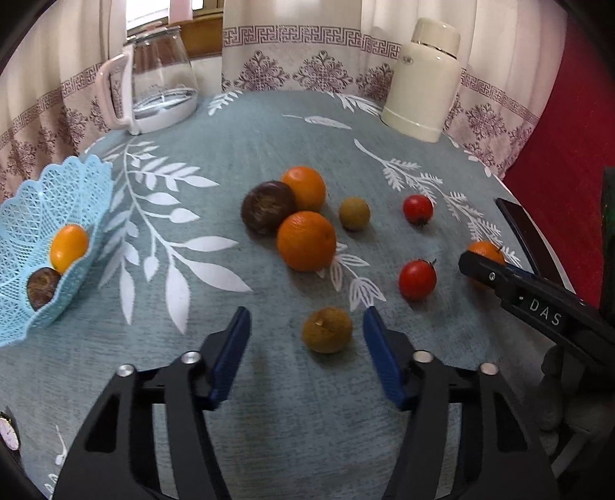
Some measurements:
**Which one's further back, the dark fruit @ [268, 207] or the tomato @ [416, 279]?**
the dark fruit

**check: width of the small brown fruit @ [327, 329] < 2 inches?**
yes

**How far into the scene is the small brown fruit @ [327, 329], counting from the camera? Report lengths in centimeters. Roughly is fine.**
12 centimeters

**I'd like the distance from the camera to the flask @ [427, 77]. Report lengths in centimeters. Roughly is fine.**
28 centimeters

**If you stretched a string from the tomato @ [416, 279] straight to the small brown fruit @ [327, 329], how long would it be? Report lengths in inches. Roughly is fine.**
3 inches

